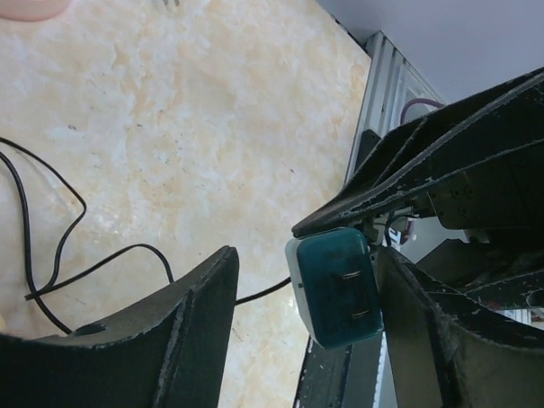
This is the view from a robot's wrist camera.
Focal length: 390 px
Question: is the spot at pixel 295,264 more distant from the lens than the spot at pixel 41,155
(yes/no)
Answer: No.

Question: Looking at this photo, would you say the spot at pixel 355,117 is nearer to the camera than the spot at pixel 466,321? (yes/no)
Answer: No.

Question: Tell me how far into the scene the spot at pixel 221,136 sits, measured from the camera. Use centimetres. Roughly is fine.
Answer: 42 centimeters.

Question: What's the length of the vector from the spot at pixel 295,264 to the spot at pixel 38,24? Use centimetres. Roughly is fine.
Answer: 33 centimeters.

